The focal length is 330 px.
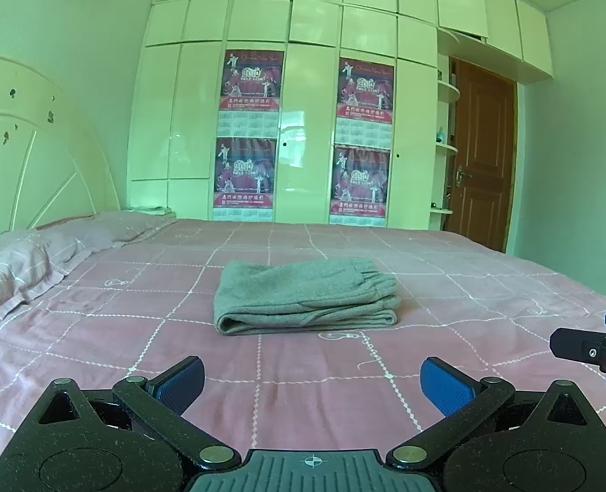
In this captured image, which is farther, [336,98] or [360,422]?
[336,98]

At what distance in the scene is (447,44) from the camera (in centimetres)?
216.9

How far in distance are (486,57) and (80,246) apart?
3.12 metres

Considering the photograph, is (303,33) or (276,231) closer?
(276,231)

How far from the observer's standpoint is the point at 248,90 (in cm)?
193.6

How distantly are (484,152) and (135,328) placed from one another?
9.975ft

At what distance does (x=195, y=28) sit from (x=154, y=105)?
59.8 centimetres

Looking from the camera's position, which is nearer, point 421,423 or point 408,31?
point 421,423

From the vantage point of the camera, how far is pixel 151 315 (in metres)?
0.48

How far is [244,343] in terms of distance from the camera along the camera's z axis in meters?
0.42

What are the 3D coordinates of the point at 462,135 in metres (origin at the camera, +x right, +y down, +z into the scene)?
(1.376, -1.002, 2.547)

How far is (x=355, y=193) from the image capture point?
84.93 inches

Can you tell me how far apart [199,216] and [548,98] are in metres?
3.16

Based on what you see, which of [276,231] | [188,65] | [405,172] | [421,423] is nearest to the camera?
[421,423]

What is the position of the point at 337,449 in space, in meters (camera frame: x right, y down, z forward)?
(0.028, 0.166, 0.235)

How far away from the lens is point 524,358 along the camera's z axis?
1.217 feet

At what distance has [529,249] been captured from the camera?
2612mm

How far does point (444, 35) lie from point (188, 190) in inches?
88.07

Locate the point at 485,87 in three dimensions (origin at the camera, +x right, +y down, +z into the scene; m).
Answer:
(1.655, -1.527, 2.483)

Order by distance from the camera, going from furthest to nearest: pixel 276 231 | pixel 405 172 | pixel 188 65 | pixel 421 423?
pixel 405 172 → pixel 188 65 → pixel 276 231 → pixel 421 423

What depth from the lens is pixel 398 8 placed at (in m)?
1.88

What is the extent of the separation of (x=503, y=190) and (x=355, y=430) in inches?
124.66

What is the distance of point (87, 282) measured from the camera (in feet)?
2.03
